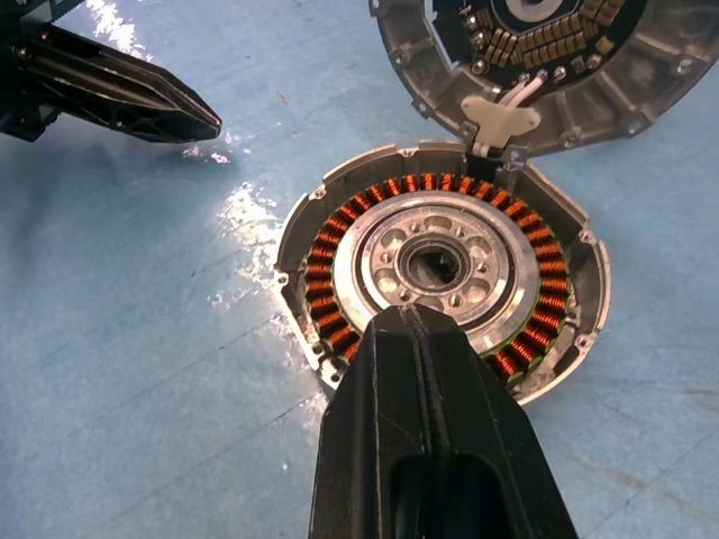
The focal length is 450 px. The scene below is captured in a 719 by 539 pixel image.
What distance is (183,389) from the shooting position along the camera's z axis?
0.155 meters

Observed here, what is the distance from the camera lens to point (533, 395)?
116 mm

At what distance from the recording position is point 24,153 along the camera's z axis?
226 mm

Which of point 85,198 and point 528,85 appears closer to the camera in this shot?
point 528,85

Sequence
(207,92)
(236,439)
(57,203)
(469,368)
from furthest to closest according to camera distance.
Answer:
(207,92), (57,203), (236,439), (469,368)

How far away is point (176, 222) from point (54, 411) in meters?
0.086

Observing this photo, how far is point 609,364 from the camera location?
0.144 m

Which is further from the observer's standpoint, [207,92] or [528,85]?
[207,92]

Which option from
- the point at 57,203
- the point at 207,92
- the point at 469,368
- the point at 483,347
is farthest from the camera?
the point at 207,92

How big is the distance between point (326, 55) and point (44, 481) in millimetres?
232

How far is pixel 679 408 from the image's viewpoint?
5.31 inches

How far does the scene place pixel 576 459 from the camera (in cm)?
13.1

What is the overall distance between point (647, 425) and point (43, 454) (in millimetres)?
195

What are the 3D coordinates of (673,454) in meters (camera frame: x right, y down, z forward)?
(0.094, 0.054, 0.129)

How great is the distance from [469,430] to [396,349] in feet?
0.063

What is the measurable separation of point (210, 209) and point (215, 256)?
2.6 cm

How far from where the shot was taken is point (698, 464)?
0.415 ft

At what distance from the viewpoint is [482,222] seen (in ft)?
0.470

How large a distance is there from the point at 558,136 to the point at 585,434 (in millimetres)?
92

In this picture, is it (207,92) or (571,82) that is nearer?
(571,82)

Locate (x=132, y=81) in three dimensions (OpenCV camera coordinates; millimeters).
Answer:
(-90, -76, 178)

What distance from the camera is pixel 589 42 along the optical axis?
0.122 m

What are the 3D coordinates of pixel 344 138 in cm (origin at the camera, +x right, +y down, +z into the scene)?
(-0.4, -6.2, 21.2)
